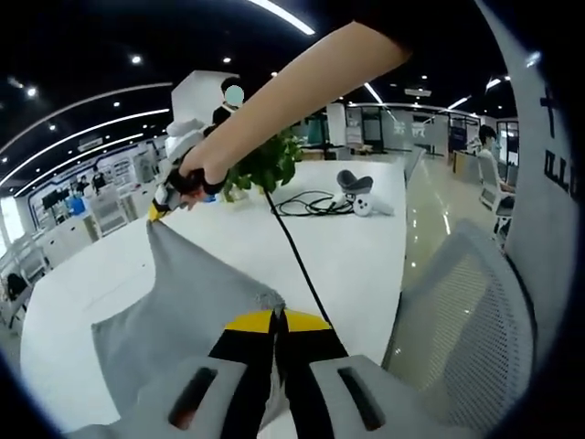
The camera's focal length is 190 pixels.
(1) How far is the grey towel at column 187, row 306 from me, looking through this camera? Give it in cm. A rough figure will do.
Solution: I'd say 28 centimeters.
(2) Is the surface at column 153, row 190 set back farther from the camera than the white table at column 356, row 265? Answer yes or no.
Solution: yes
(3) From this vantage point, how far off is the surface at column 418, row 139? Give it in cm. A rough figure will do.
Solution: Its depth is about 468 centimeters.
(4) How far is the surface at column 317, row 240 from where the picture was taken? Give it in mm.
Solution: Somewhere near 496 millimeters.
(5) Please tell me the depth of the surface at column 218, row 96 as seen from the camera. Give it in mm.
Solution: Roughly 2997 millimeters.
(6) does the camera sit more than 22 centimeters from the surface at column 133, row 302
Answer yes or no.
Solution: yes
